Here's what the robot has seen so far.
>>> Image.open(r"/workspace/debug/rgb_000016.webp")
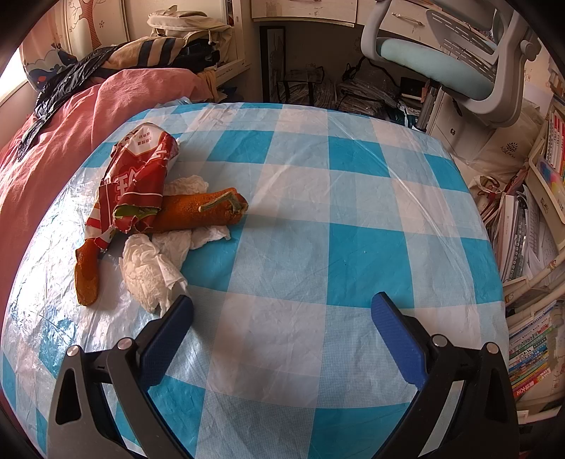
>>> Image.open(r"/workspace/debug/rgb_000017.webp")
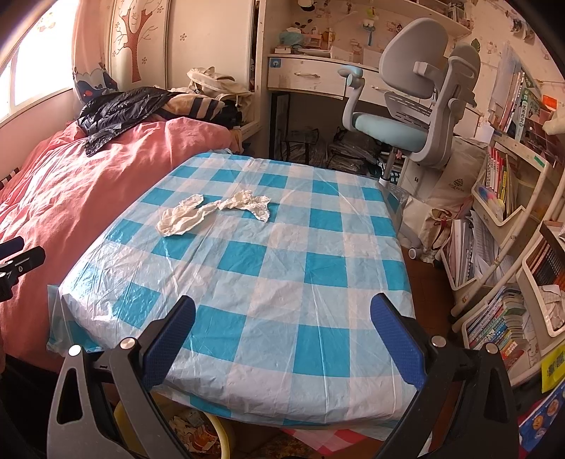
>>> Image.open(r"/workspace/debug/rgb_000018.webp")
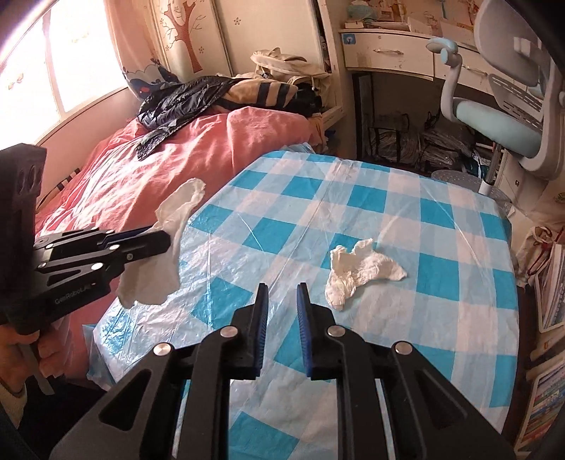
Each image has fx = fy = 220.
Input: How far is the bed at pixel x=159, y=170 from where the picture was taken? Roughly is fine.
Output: Approx. 40 cm.
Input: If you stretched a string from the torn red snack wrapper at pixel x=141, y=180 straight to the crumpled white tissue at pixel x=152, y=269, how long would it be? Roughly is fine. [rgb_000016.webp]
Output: Approx. 6 cm.
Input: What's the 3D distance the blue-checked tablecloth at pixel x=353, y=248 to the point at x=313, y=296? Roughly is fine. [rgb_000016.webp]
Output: Approx. 4 cm.
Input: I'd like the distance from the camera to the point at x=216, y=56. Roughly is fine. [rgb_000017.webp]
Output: Approx. 86 cm.
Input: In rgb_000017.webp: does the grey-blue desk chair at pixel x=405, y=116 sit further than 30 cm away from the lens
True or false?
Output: True.
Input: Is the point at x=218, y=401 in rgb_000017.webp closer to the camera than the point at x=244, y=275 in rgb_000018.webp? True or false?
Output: True.
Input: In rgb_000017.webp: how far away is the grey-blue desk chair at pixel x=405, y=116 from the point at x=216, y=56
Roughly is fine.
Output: Approx. 104 cm.
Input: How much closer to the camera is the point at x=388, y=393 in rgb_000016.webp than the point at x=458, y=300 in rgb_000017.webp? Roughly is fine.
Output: 54 cm.
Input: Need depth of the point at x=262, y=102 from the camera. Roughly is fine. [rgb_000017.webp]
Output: Approx. 100 cm.
